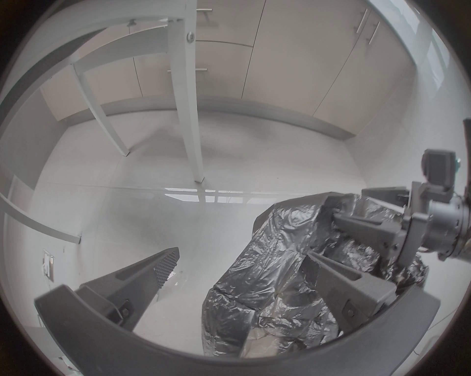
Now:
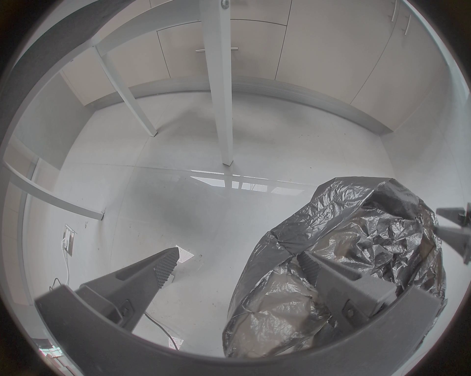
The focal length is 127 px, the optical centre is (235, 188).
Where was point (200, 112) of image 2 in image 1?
[171, 131]
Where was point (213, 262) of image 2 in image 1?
[194, 277]
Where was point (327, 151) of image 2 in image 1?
[292, 161]
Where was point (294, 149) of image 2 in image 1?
[261, 162]
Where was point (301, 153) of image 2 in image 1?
[268, 165]
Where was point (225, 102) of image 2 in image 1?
[193, 126]
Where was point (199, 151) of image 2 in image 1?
[171, 170]
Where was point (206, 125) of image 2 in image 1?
[177, 144]
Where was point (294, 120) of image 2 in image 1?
[261, 134]
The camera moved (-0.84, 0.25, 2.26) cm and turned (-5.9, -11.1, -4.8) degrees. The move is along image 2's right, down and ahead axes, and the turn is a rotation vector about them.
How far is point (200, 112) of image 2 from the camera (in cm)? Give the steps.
In image 1: (171, 131)
Lens distortion: too large to triangulate
Depth ≈ 47.5 cm
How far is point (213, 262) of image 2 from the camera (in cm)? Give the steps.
In image 1: (194, 277)
Lens distortion: too large to triangulate
Depth ≈ 28.7 cm
